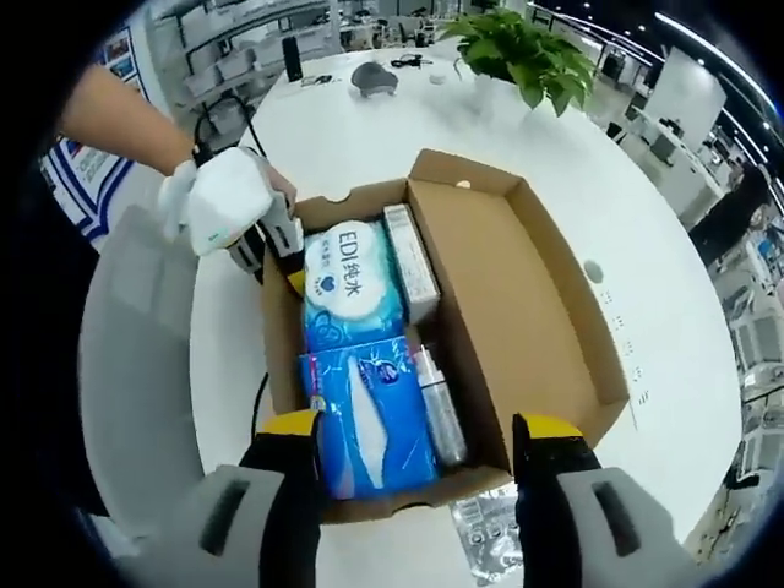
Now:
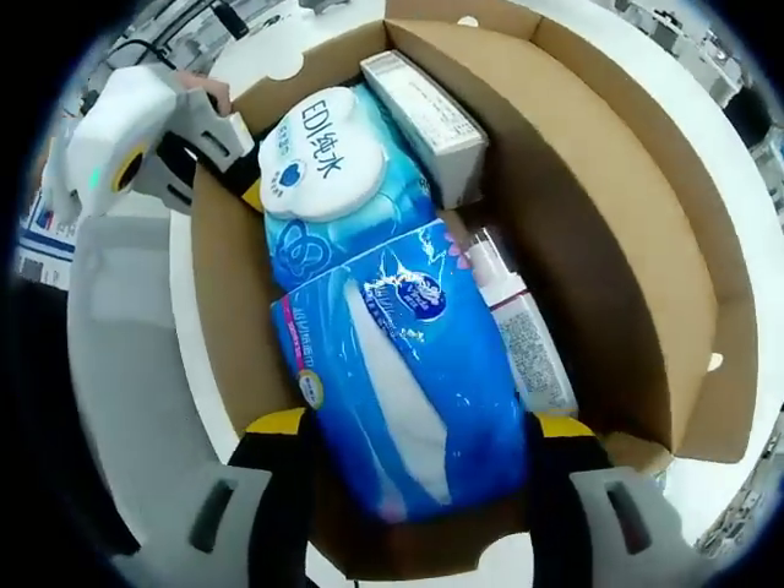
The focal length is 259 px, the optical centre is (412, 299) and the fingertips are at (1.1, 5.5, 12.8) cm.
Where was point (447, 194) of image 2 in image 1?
[412, 317]
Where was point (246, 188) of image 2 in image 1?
[292, 272]
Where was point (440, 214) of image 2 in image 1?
[406, 329]
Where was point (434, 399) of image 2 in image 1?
[384, 425]
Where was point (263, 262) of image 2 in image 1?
[292, 325]
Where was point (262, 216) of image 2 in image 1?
[302, 298]
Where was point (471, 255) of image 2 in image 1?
[416, 357]
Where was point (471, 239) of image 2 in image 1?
[419, 346]
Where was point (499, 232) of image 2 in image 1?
[435, 345]
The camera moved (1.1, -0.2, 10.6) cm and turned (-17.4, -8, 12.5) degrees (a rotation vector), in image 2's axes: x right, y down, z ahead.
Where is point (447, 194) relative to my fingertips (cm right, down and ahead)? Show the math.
Match in image 1: (412, 317)
Lens distortion: too large to triangulate
Depth ≈ 13.7 cm
Right of the camera ≈ 2.0 cm
Down from the camera ≈ -6.0 cm
Offset = (right, down, depth) − fingertips = (2.0, -6.0, 13.7) − (1.1, 5.5, 12.8) = (0.9, -11.5, 0.9) cm
Between the fingers? no
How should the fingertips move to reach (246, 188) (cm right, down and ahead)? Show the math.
Match in image 1: (292, 272)
Lens distortion: too large to triangulate
Depth ≈ 13.5 cm
Right of the camera ≈ -11.1 cm
Down from the camera ≈ -7.5 cm
Offset = (right, down, depth) − fingertips = (-11.1, -7.5, 13.5) − (1.1, 5.5, 12.8) = (-12.2, -13.0, 0.7) cm
Between the fingers? no
